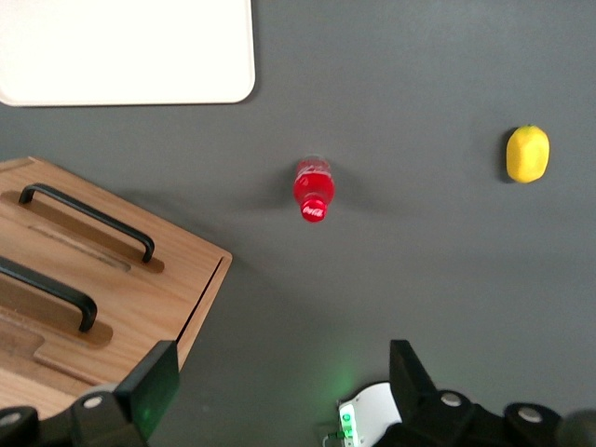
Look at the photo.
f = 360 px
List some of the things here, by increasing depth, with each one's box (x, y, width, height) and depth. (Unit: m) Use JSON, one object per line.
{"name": "wooden drawer cabinet", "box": [0, 158, 232, 259], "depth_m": 0.284}
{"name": "red coca-cola bottle", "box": [293, 156, 41, 67], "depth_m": 0.422}
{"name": "white tray", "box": [0, 0, 254, 106], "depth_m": 0.489}
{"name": "yellow lemon", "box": [507, 125, 42, 58], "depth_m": 0.490}

